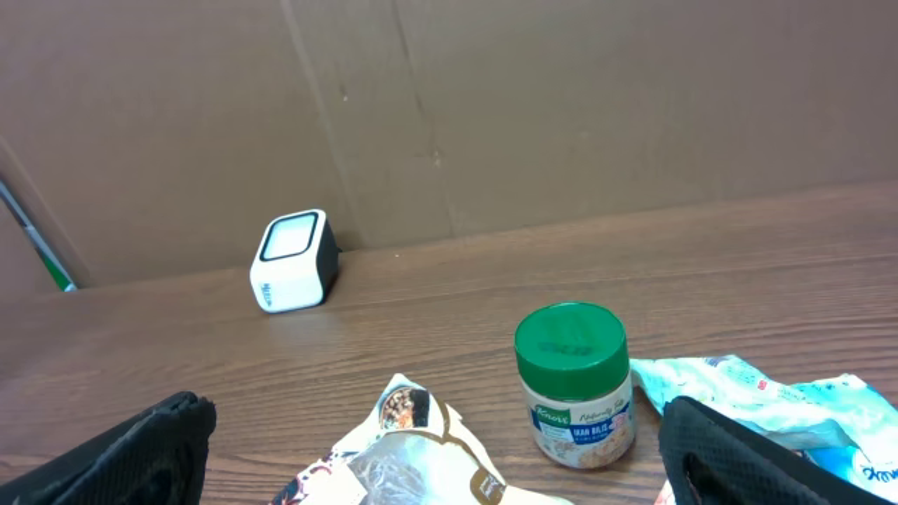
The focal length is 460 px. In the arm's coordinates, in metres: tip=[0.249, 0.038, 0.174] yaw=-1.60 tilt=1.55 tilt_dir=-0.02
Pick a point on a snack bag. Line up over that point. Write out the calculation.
Snack bag: pixel (410, 460)
Going straight down, the gripper lands: below the image
Offset right in the image ≈ -0.062 m
Offset up in the image ≈ 0.127 m
Image right, in the arm's axes = (cos(yaw), sin(yaw)) = (cos(-1.60), sin(-1.60)) = (-0.029, -1.000)
Image up, in the arm's axes = (-sin(yaw), cos(yaw)) = (1.000, -0.029)
Move = offset right × image right + offset up × image up = -0.062 × (-0.029, -1.000) + 0.127 × (1.000, -0.029) = (0.129, 0.058) m
Target = tip + move = (0.249, 0.038) + (0.129, 0.058) = (0.378, 0.096) m
Distance to move = √(0.129² + 0.058²) = 0.141 m
Lined up before the move (within 0.02 m)? 0.141 ≥ 0.02, so no
